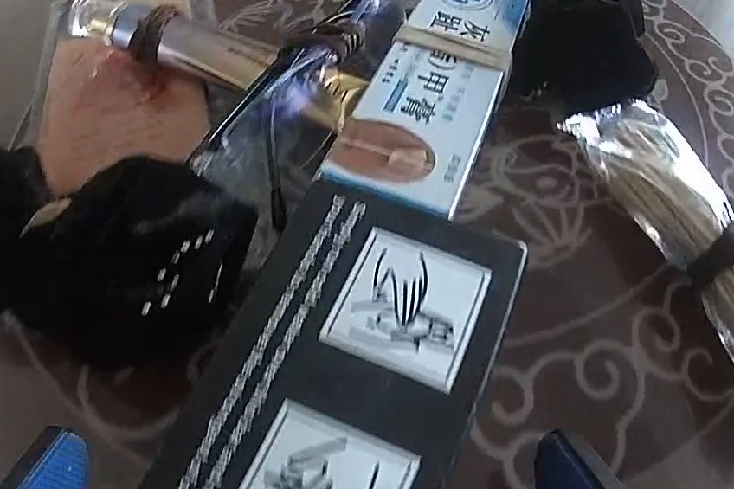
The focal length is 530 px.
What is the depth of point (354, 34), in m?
0.169
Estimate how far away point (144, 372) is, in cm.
15.1
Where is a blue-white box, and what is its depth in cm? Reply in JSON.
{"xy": [433, 87], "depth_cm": 16.5}
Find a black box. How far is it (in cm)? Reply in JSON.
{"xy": [329, 416], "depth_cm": 10.7}
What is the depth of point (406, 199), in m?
0.144
